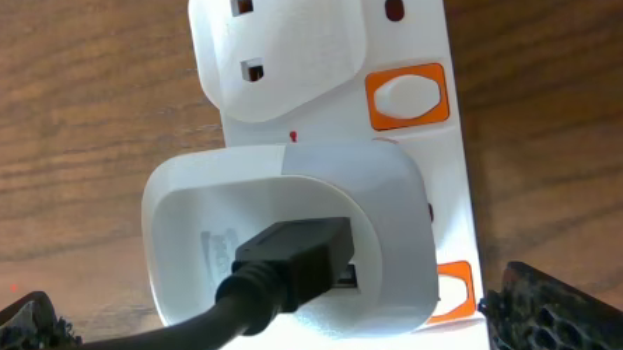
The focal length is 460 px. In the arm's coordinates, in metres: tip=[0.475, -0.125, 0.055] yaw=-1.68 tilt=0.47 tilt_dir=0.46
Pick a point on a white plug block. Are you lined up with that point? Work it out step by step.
White plug block: at (275, 0)
Where the gripper would land: (310, 244)
Gap right in the image ≈ -0.005 m
Gap up in the image ≈ 0.075 m
Image right, in the arm's axes = (cos(yaw), sin(yaw)) = (cos(-1.68), sin(-1.68)) = (-0.109, -0.994)
Image up, in the arm's axes = (-sin(yaw), cos(yaw)) = (0.994, -0.109)
Move = gap right × image right + gap up × image up = -0.005 × (-0.109, -0.994) + 0.075 × (0.994, -0.109) = (0.075, -0.003) m
Goal = tip + move = (0.475, -0.125) + (0.075, -0.003) = (0.550, -0.128) m
Length of the move = √(0.075² + (-0.003)²) = 0.075 m
Lined up (within 0.02 m)? 0.075 ≥ 0.02, so no
